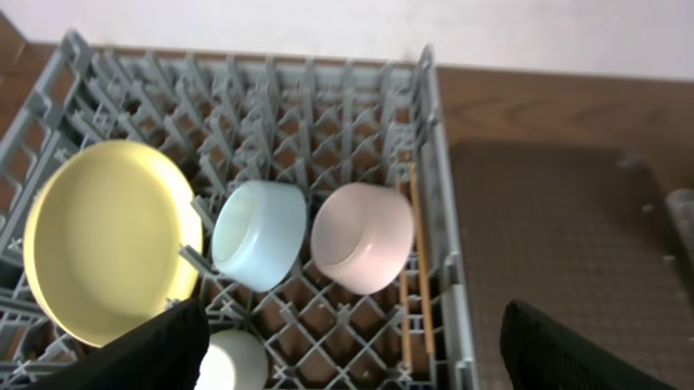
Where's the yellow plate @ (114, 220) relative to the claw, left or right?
Left.

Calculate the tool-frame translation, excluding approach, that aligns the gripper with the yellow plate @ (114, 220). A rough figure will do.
Left by 22 centimetres, down by 9 centimetres.

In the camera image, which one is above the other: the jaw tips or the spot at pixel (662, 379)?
The jaw tips.

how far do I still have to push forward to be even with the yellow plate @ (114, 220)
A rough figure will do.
About 21 centimetres.

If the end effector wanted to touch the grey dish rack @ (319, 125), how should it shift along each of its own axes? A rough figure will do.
Left by 4 centimetres, down by 6 centimetres, forward by 44 centimetres.

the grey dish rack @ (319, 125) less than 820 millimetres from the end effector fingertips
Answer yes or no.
yes

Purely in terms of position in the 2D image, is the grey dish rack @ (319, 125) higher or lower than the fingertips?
Higher.

